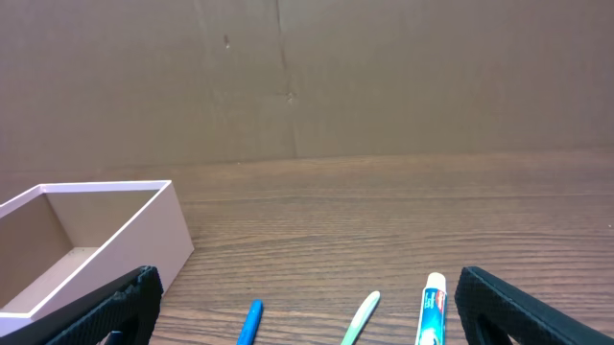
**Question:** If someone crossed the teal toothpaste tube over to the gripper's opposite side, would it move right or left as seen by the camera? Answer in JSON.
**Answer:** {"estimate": "left"}

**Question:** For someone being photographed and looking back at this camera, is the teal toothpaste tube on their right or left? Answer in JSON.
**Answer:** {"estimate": "left"}

